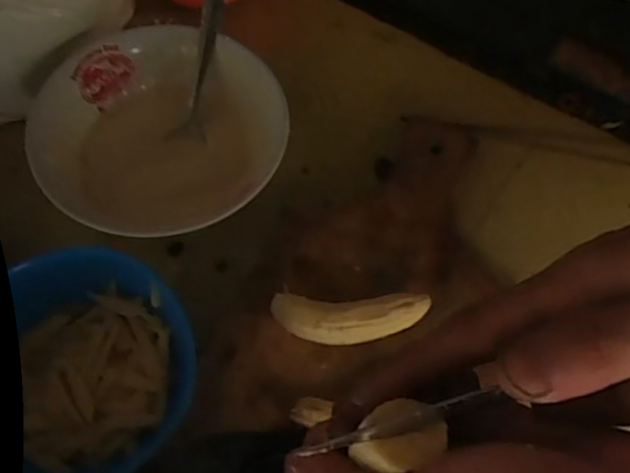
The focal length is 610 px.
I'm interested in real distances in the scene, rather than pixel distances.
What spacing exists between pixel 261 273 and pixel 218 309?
35 mm

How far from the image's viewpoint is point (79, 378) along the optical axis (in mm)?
347

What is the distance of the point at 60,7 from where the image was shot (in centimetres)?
40.4

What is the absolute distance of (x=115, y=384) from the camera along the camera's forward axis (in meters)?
0.34

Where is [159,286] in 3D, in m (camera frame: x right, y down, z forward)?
(-0.087, 0.028, 0.338)

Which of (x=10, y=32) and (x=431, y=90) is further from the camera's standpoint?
(x=431, y=90)

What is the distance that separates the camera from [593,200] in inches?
17.08

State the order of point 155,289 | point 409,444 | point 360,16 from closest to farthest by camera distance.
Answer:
point 409,444
point 155,289
point 360,16

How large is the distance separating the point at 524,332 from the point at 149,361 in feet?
0.76

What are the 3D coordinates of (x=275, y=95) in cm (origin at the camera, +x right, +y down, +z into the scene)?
(-2.5, -9.0, 38.8)

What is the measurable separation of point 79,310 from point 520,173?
316 millimetres

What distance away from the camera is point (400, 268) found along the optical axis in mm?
389

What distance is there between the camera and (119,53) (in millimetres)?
418

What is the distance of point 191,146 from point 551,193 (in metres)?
0.26

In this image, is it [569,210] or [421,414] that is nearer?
[421,414]

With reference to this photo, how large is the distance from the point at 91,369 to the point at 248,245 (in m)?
0.12

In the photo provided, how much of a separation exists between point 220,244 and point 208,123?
0.08 metres

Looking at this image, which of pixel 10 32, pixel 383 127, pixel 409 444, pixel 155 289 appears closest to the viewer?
pixel 409 444

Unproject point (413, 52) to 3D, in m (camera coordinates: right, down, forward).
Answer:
(0.081, -0.151, 0.498)

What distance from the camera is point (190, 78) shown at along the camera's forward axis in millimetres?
438

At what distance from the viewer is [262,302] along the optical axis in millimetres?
377

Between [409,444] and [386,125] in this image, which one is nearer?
[409,444]

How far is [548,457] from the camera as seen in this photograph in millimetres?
176
